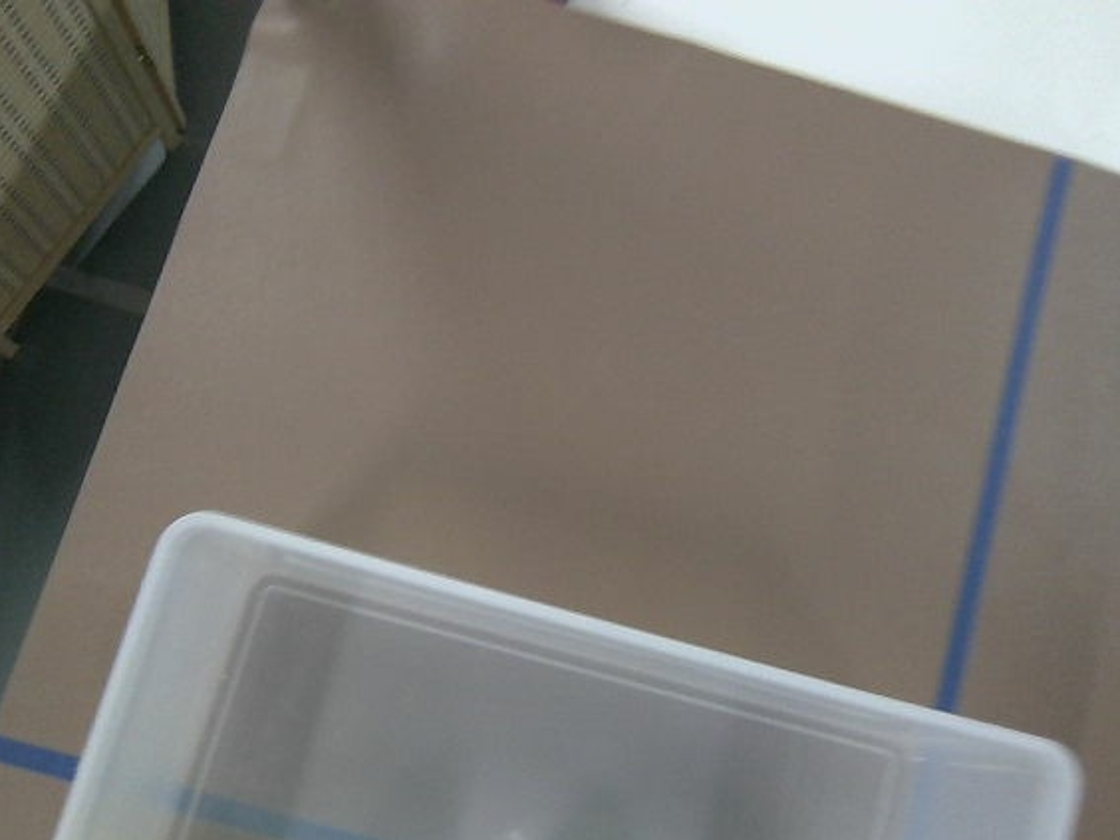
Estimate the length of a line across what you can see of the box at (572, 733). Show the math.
True size ≈ 30.5 cm
Edge pixels: (92, 733), (1017, 733)
Size in pixels = 1017 - 92 = 925 px
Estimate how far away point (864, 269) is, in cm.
44.6
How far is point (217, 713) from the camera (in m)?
0.390
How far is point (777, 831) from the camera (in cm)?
39.7
